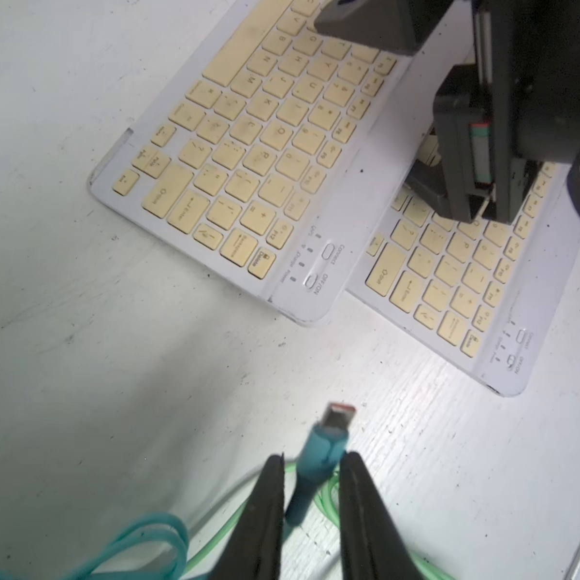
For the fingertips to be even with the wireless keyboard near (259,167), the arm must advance 13.8 centimeters.
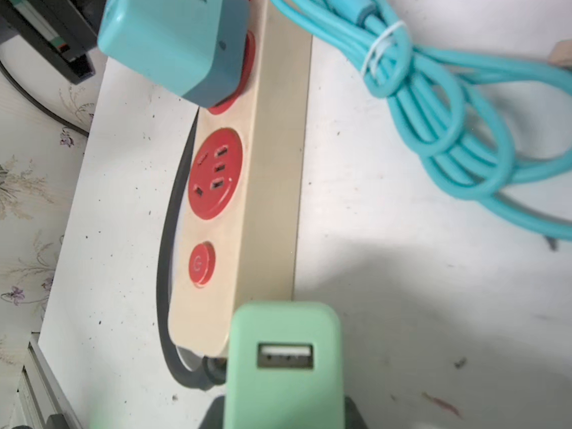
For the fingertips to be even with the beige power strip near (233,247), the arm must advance 4.1 centimeters.
